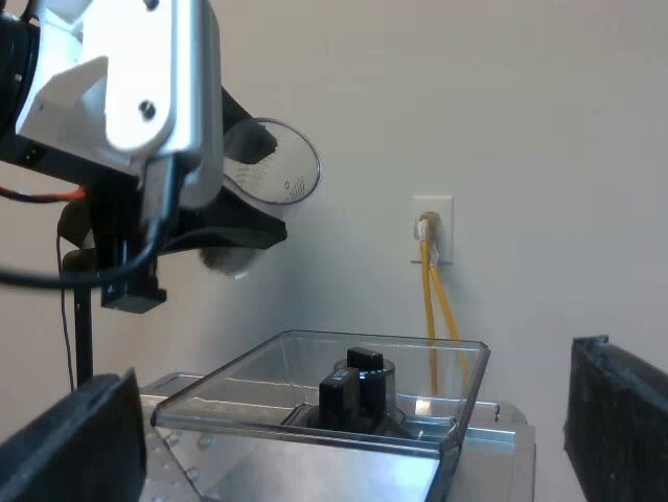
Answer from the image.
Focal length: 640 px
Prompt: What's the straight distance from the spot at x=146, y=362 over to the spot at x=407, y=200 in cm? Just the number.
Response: 66.2

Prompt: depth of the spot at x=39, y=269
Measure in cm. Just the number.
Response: 141.1

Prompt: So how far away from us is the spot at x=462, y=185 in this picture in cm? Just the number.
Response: 117.5

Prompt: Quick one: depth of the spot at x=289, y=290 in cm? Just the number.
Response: 127.9

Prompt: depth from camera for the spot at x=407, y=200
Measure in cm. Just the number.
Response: 120.0

